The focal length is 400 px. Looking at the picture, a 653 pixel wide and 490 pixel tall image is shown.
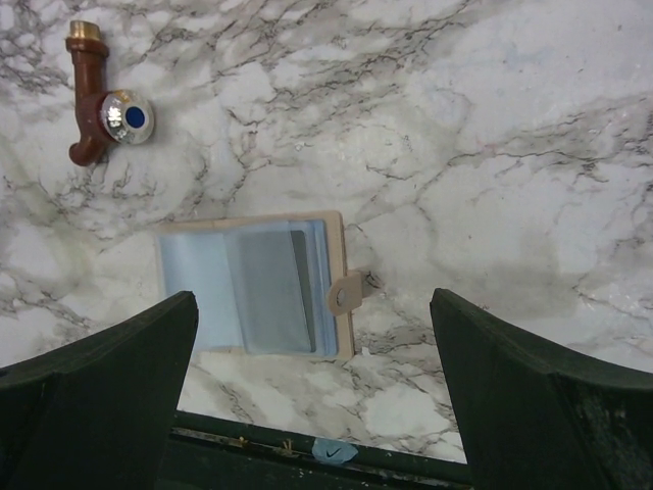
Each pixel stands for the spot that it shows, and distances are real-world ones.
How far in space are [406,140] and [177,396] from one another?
0.618ft

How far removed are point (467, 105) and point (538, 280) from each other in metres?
0.11

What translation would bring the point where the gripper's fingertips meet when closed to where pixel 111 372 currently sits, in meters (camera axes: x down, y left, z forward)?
(0.008, 0.043, -0.060)

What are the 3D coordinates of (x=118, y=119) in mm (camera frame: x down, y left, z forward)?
(-90, 149, 281)

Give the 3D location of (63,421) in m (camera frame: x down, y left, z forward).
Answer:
(0.032, 0.049, 0.073)

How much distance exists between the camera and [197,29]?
0.939ft

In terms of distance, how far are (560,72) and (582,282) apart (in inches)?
4.46

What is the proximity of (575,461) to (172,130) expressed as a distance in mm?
318

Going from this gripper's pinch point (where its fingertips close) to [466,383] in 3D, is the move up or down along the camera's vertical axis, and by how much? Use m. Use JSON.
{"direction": "down", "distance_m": 0.018}

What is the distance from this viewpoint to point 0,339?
444 mm

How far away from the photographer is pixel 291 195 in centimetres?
27.9

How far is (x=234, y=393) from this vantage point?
328 mm

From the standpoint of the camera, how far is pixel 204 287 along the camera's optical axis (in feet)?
0.97

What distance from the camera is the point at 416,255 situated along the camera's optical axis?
0.25m

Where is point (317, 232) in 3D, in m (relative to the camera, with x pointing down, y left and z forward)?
(-0.010, 0.008, 0.268)

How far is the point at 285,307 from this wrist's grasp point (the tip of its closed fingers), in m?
0.14

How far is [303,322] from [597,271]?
179 mm

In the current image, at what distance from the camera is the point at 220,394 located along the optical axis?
1.094 ft

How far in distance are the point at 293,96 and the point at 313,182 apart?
59mm

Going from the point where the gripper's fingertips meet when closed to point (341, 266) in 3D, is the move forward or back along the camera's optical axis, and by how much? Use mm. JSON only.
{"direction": "forward", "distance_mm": 120}

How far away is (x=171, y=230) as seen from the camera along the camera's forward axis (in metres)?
0.32

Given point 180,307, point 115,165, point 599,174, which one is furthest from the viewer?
point 115,165

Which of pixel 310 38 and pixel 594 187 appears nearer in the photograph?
pixel 594 187

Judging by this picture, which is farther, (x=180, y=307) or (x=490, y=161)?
(x=490, y=161)

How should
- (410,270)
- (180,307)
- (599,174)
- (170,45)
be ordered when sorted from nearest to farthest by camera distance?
(180,307) → (599,174) → (410,270) → (170,45)

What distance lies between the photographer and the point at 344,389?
0.29 m

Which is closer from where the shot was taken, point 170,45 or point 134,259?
point 170,45
